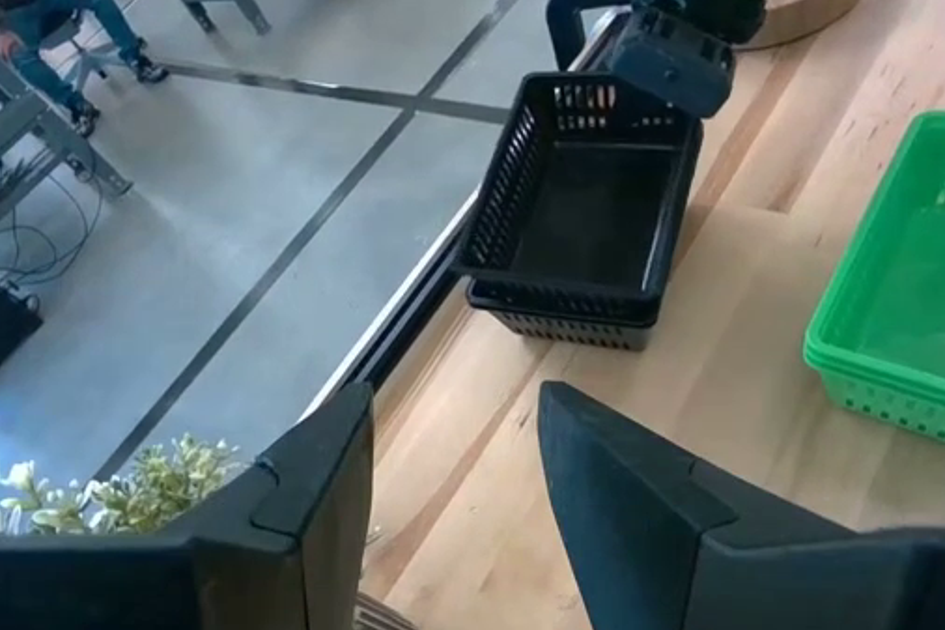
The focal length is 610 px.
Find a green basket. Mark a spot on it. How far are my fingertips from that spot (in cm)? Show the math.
Where the fingertips would meet: pixel (464, 414), depth ≈ 11.0 cm
Green basket: pixel (902, 333), depth ≈ 31.1 cm
Ahead = object depth - fingertip depth = 31.1 - 11.0 = 20.1 cm
Right of the fingertips ≈ 24.8 cm
Down from the fingertips ≈ -0.6 cm
Distance = √(ahead² + right² + down²) = √(20.1² + 24.8² + (-0.6)²) = 31.9 cm
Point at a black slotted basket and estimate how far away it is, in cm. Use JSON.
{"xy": [579, 208], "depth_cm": 43.4}
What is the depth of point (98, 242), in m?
2.754
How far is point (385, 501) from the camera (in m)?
0.387
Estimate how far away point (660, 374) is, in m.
0.358
